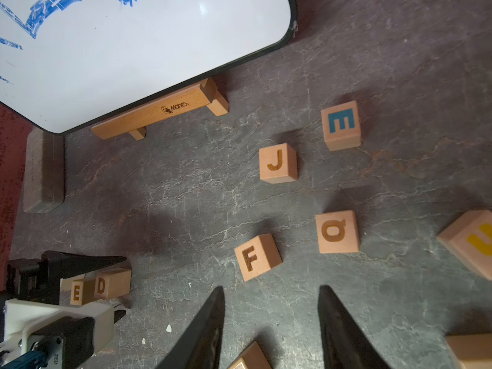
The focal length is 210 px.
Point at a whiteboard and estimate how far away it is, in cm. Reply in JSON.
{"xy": [71, 58], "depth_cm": 22.2}
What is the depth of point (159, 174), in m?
0.301
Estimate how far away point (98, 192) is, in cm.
35.8
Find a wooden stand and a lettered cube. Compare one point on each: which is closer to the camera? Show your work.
Wooden stand: at (201, 94), depth ≈ 21.0 cm
Lettered cube: at (335, 225), depth ≈ 16.5 cm
Depths: 16.5 < 21.0
Closer: lettered cube
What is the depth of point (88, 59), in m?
0.220
